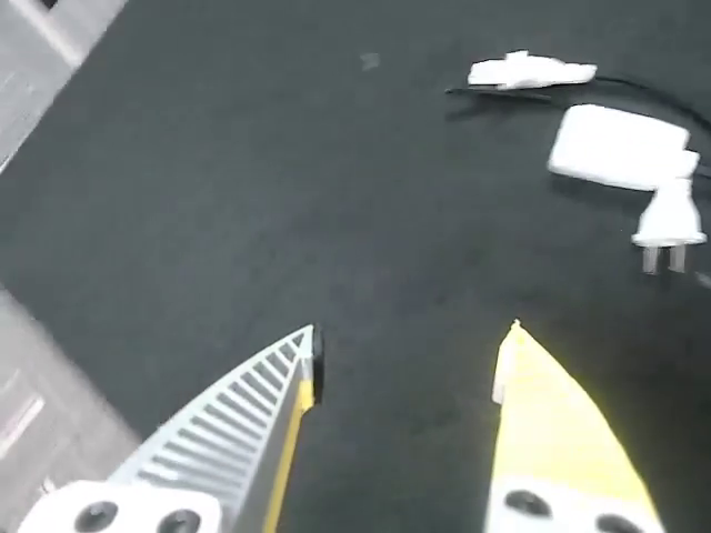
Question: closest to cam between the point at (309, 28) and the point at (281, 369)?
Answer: The point at (281, 369)

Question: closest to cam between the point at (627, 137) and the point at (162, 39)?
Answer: The point at (627, 137)

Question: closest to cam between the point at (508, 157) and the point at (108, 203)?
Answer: The point at (508, 157)

